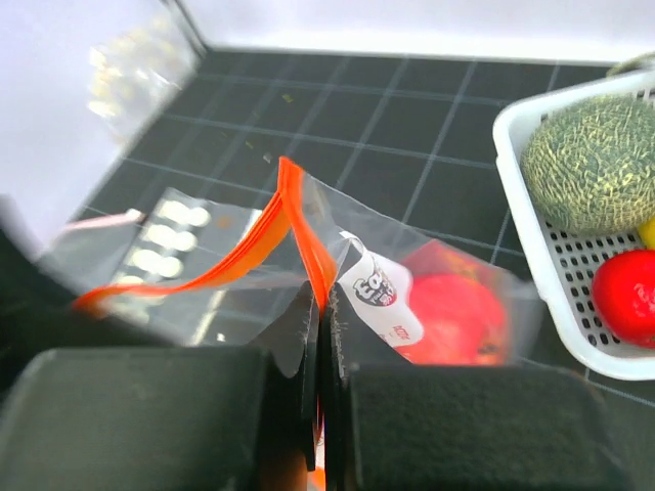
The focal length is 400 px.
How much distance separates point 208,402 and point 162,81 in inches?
31.98

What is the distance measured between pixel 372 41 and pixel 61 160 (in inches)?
22.00

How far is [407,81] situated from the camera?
59.6cm

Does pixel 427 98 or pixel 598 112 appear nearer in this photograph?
pixel 598 112

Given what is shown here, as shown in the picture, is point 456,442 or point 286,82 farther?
point 286,82

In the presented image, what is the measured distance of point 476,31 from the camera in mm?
567

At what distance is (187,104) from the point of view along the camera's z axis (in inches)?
28.76

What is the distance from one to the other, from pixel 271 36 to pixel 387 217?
0.474 meters

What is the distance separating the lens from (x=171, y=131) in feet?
2.313

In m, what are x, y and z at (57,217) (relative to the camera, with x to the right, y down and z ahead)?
(-0.473, -0.048, 0.691)

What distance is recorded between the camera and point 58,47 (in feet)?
2.065

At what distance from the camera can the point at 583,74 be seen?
0.509 m

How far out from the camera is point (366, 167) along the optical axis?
1.762 feet

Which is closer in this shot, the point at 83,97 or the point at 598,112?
the point at 598,112

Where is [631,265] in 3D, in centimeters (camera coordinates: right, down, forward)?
(23.9, 1.6, 31.3)

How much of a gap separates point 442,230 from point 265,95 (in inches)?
15.81

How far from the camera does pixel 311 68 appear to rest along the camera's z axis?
679 millimetres
